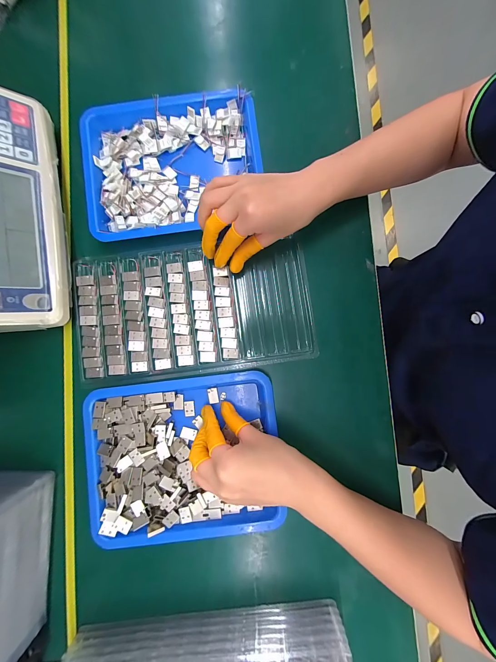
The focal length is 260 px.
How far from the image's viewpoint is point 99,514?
28.7 centimetres

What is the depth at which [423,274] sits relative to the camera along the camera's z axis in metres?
0.295

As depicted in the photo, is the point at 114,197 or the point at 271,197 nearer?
the point at 271,197

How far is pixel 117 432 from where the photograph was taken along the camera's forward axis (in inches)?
11.54

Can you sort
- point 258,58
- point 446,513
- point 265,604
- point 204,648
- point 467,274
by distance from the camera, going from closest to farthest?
point 467,274, point 204,648, point 265,604, point 258,58, point 446,513

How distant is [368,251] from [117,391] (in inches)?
13.87

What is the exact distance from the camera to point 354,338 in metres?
0.318

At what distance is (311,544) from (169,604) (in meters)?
0.181

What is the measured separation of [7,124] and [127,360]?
298 millimetres

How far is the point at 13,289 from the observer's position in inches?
10.75

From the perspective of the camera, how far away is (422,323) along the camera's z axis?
26.4cm

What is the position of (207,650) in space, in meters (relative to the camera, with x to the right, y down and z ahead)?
(-0.040, 0.320, 0.257)

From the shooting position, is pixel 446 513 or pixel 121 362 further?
pixel 446 513

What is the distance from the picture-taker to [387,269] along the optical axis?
0.508 meters

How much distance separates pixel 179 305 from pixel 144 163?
19.3 centimetres

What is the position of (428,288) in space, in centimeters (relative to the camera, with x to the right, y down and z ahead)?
(19.2, -4.5, 27.2)

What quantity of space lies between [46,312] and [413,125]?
17.98 inches

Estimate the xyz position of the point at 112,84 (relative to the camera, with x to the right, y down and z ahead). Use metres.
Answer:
(-0.244, -0.442, 0.460)

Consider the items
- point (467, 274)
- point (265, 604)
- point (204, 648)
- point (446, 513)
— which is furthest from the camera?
point (446, 513)

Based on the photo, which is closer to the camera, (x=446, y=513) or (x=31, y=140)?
(x=31, y=140)

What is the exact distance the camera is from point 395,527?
0.260 metres

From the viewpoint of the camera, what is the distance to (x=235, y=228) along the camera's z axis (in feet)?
0.862

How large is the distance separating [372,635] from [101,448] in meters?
0.385
